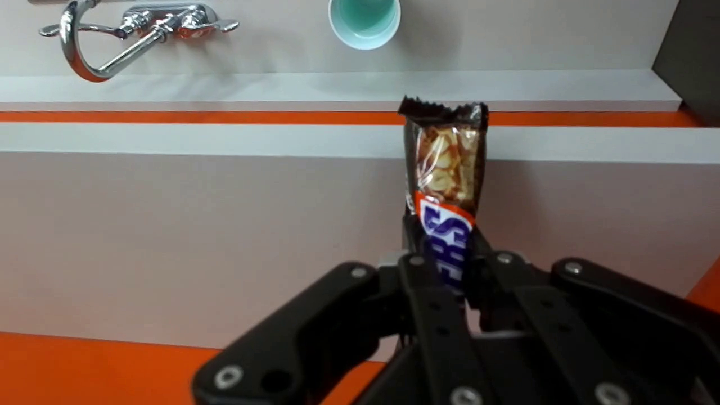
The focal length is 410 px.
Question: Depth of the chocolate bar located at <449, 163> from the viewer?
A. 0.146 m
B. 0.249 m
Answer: A

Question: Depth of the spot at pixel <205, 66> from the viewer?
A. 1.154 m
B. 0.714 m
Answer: B

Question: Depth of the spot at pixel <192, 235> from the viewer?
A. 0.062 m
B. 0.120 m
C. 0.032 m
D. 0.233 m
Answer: D

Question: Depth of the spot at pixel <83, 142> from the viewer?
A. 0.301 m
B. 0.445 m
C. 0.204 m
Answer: C

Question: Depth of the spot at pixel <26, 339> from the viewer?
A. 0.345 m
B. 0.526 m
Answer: A

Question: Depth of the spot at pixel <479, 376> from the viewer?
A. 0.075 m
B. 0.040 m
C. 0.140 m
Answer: A

